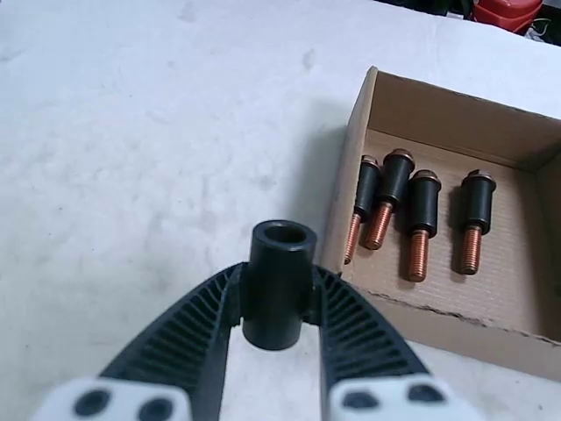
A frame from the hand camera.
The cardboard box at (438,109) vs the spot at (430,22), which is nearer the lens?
cardboard box at (438,109)
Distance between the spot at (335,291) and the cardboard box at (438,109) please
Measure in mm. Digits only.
187
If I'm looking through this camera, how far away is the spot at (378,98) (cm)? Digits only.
26.3
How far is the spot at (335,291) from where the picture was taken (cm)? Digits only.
11.8
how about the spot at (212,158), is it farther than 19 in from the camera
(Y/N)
N
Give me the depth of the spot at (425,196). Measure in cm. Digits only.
23.8
